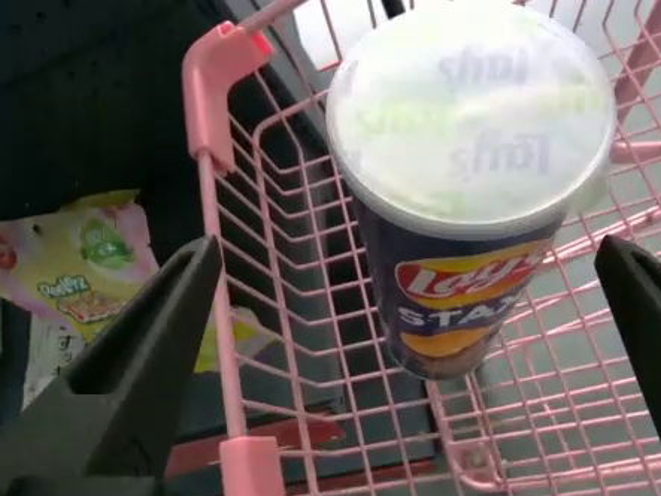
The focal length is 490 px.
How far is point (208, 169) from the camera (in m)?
0.25
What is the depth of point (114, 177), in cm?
52.8
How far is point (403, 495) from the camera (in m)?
0.87
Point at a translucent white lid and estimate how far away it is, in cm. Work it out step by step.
Location: (470, 103)
Edge pixels: (327, 121), (613, 121)
Apparent span = 613 - 327 = 286 px
True span ≈ 6.6 cm
Depth = focal length * true span / apparent span = 490 * 6.6 / 286 = 11.3 cm
